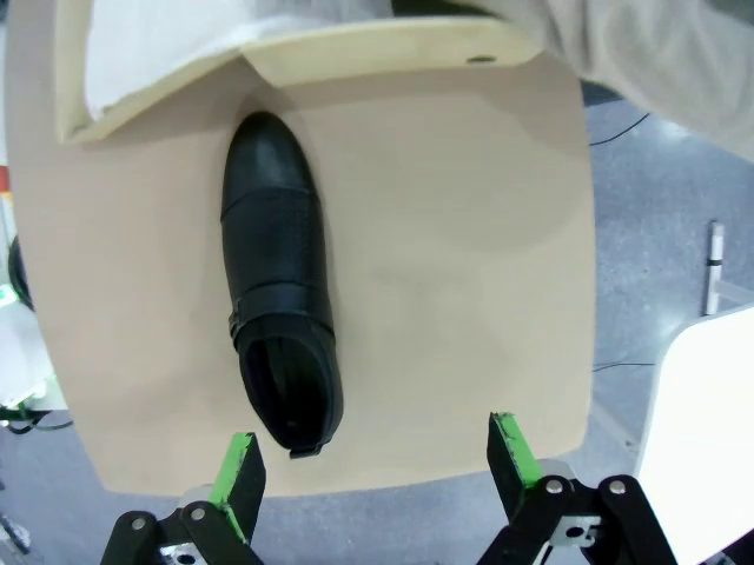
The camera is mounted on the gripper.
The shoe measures 3.0 in across.
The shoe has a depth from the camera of 11.5 in.
